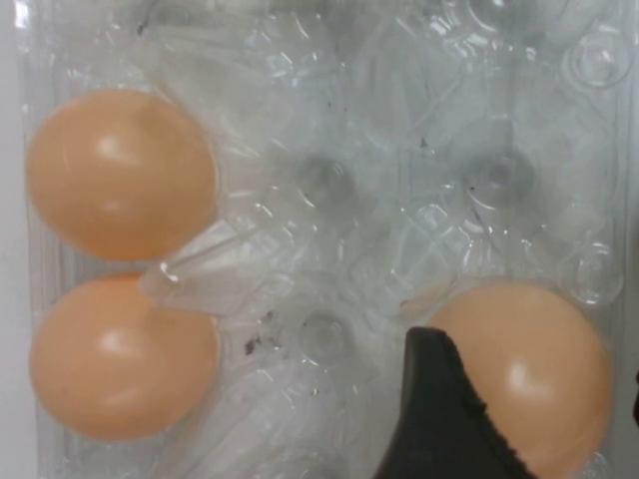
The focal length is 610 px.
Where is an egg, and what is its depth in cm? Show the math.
Location: (121, 169)
Opposite edges: (120, 89), (120, 259)
Size in pixels = 259 - 89 = 170 px
Physical size ≈ 4.3 cm
Depth = focal length · physical size / size in pixels = 610 · 4.3 / 170 = 15.4 cm
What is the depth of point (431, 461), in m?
0.07
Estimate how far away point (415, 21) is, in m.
0.16
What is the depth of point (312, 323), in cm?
17.2
